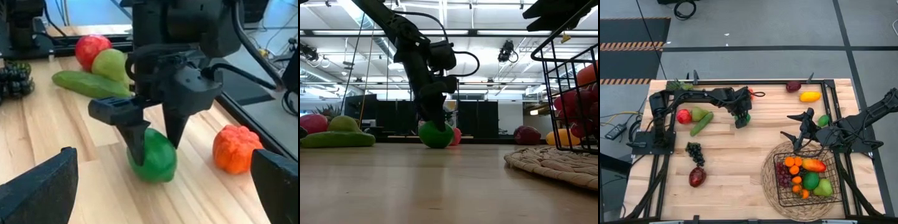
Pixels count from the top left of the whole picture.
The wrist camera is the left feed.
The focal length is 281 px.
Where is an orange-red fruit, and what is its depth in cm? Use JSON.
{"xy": [234, 148], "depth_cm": 42.8}
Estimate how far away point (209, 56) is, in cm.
28.7
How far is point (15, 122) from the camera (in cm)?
46.9
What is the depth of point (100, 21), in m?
3.25
